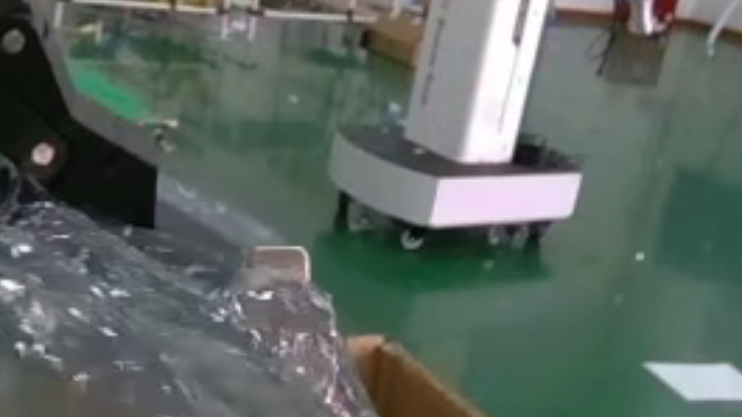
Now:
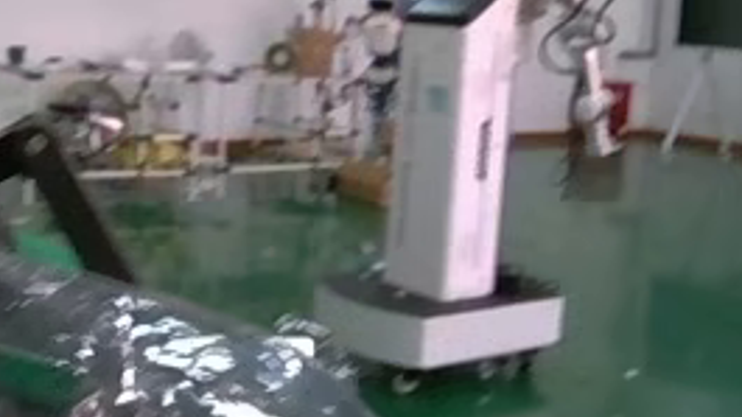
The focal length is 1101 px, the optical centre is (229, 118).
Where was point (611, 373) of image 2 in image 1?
[620, 254]
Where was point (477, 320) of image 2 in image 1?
[492, 185]
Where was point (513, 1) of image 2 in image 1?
out of view
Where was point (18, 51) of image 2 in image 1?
out of view
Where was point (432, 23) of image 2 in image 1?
out of view
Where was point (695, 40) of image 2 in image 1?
out of view
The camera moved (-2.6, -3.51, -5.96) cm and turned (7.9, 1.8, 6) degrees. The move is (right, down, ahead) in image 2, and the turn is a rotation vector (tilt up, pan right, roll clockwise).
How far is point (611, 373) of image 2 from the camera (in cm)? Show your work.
In image 1: (620, 254)
Lens distortion: small
Corrected for the turn = (620, 254) rotated by (-7.9, -1.8, -6) degrees = (611, 368)
Shift in y = 368 - 373 = -5 px, too small to triangulate
Estimated depth ≈ 357.3 cm
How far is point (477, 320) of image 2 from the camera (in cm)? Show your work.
In image 1: (492, 185)
Lens distortion: small
Corrected for the turn = (492, 185) rotated by (-7.9, -1.8, -6) degrees = (473, 312)
Shift in y = 312 - 320 = -8 px, too small to triangulate
Estimated depth ≈ 332.2 cm
